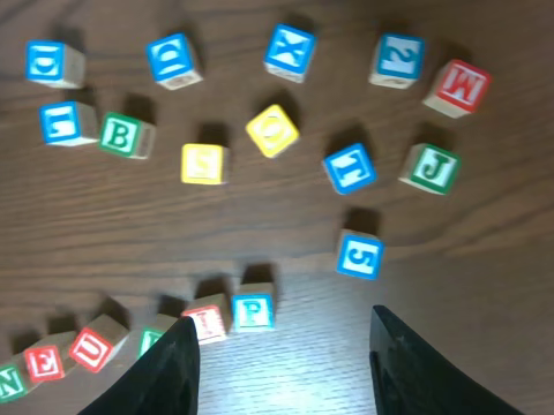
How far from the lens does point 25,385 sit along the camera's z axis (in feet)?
1.04

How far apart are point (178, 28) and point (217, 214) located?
0.526 ft

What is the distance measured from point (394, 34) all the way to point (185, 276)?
0.839 ft

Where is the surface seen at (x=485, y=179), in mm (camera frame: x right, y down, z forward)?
(168, -23, 302)

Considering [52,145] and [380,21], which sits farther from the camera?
[52,145]

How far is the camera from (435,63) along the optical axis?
29.7 centimetres

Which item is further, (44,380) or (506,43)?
(44,380)

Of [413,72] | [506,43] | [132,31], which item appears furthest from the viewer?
[132,31]

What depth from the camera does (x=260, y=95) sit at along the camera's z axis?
31.0cm

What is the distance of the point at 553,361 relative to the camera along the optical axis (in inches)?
12.17

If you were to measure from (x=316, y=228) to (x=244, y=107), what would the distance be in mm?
118

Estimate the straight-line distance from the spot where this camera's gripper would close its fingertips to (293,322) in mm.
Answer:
239

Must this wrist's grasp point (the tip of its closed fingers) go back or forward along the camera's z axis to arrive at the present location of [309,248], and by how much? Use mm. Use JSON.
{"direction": "forward", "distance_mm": 223}

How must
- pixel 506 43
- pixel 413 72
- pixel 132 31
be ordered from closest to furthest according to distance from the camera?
pixel 413 72
pixel 506 43
pixel 132 31

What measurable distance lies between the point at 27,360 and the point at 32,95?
230mm

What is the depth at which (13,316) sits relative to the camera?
1.133 feet

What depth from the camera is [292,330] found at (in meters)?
0.33

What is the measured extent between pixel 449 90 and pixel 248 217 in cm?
18.2

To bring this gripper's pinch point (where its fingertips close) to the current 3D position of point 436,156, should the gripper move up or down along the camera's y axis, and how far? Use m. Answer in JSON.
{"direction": "up", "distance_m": 0.072}

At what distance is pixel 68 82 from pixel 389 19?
0.27 m

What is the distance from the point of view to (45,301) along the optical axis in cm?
34.1

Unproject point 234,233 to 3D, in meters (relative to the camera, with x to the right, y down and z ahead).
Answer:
(-0.036, 0.022, 0.322)

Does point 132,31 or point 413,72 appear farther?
point 132,31

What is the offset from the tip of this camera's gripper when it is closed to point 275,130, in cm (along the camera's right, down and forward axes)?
(0.0, -9.2, 18.7)

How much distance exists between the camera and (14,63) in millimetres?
324

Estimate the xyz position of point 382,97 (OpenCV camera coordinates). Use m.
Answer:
(0.085, -0.089, 0.303)

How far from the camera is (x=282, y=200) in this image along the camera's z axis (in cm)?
31.6
